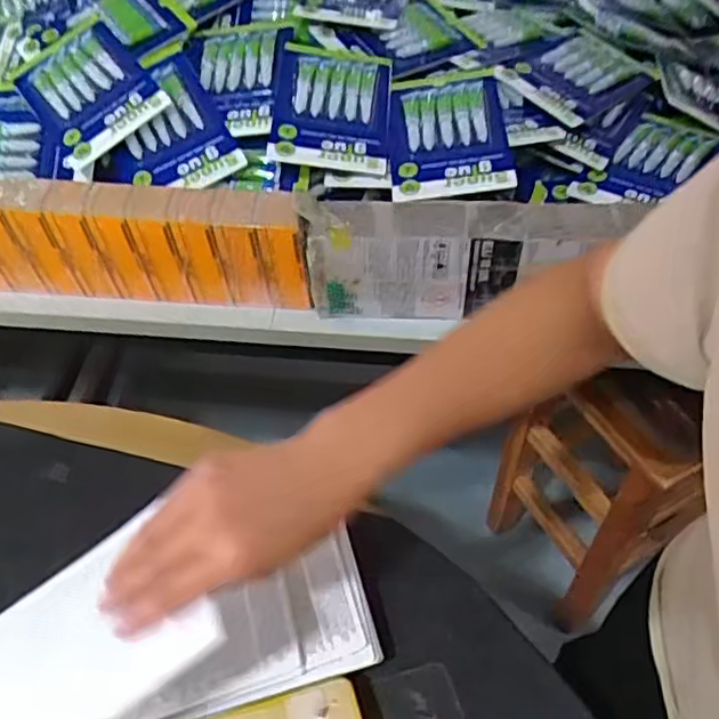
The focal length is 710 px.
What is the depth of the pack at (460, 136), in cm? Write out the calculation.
Endpoints: (455, 73), (455, 196)
True size ≈ 12.3 cm
Apparent size = 196 − 73 = 123 px
Depth = focal length × true size ÷ apparent size = 710 × 12.3 ÷ 123 = 71.0 cm
